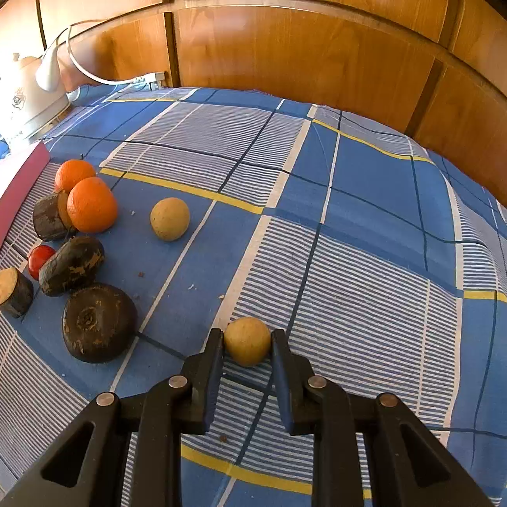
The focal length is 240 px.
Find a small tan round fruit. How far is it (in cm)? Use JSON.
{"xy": [247, 340], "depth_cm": 10.9}
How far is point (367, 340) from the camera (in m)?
0.126
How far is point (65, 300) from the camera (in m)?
0.128
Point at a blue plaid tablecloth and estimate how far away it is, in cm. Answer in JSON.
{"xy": [369, 242], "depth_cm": 15.8}
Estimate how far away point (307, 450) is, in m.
0.096
